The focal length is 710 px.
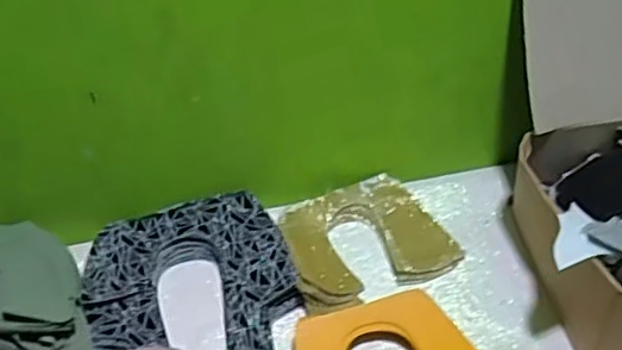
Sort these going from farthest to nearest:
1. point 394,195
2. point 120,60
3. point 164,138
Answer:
point 394,195
point 164,138
point 120,60

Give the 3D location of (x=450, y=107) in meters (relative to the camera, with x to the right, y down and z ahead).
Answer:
(0.141, -0.068, 0.715)

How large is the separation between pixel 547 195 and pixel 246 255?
10.78 inches

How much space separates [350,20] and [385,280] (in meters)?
0.251

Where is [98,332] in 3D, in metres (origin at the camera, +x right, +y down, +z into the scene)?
(-0.184, 0.136, 0.616)

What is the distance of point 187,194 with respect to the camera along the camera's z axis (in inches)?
27.83

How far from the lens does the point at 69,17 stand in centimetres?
57.1

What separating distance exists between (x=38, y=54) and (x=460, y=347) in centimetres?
42.5

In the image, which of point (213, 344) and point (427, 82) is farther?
point (427, 82)

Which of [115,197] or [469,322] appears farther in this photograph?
[115,197]

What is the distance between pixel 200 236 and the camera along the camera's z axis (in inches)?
26.90

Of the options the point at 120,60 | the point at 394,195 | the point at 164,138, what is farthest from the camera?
the point at 394,195

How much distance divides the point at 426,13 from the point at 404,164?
0.157 meters

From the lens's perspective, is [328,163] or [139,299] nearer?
[139,299]

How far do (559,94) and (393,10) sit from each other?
17.4cm

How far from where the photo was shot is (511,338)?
0.619 meters

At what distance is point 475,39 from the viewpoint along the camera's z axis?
682 mm

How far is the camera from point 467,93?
708 mm

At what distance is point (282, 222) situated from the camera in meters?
0.706

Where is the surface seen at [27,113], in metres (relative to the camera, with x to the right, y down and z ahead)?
(-0.247, -0.054, 0.622)

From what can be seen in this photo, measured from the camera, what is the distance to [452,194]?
732mm

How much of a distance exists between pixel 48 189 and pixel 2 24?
0.575ft

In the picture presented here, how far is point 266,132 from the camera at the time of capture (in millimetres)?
692
